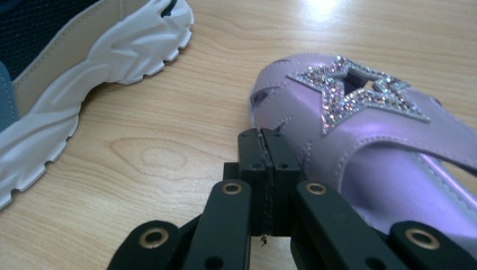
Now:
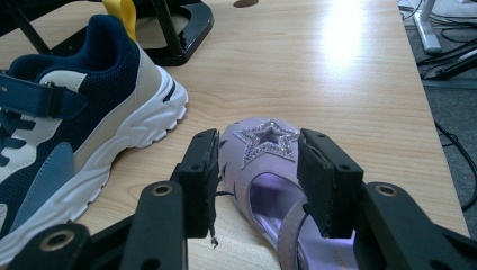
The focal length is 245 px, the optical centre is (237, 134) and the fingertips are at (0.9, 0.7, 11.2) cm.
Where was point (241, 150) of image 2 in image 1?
[313, 103]
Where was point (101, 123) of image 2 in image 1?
[62, 34]
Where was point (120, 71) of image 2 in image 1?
out of view
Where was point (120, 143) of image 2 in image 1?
[96, 73]
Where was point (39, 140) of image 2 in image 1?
out of view
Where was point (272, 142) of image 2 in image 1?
[370, 90]
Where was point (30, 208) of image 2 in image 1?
out of view
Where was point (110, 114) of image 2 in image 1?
[77, 20]
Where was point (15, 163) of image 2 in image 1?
out of view
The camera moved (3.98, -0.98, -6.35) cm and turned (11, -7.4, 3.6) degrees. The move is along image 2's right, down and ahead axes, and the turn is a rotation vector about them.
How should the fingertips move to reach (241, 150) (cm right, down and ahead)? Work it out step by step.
Match in image 1: (313, 103)
Lens distortion: small
With the camera's turn undone = (313, 103) rotated by (-11, 7.4, -3.6) degrees = (348, 144)
Shift in x = 348 − 241 = 107 px
Pixels from centre = 348 − 237 = 111 px
Depth = (focal length × move right − pixels from centre × move ahead) / shift = (245 × 3.98 − 111 × (-6.35)) / 107 = (975.1 − (-704.85)) / 107 = 1679.95 / 107 = 15.7 cm
Right of the camera = (x − centre x) × depth / focal length = (241 − 237) × 15.7 / 245 = 0.3 cm
Down from the camera = (y − centre y) × depth / focal length = (150 − 134) × 15.7 / 245 = 1.0 cm
Offset = (right, down, depth) − fingertips = (0.3, 1.0, 15.7) − (0.9, 0.7, 11.2) = (-0.6, 0.3, 4.5) cm
If I closed now, would that point be between the fingertips? no
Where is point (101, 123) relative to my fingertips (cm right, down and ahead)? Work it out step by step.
Match in image 1: (62, 34)
Lens distortion: small
With the camera's turn undone = (62, 34) rotated by (-11, 7.4, -3.6) degrees = (109, 99)
Shift in y = 99 − 123 = -24 px
Pixels from centre = 99 − 134 = -35 px
Depth = (focal length × move down − pixels from centre × move ahead) / shift = (245 × (-0.98) − (-35) × (-6.35)) / (-24) = (-240.1 − 222.25) / (-24) = -462.35 / (-24) = 19.3 cm
Right of the camera = (x − centre x) × depth / focal length = (101 − 237) × 19.3 / 245 = -10.7 cm
Down from the camera = (y − centre y) × depth / focal length = (123 − 134) × 19.3 / 245 = -0.9 cm
Offset = (right, down, depth) − fingertips = (-10.7, -0.9, 19.3) − (0.9, 0.7, 11.2) = (-11.6, -1.6, 8.1) cm
If I closed now, would that point be between the fingertips? no
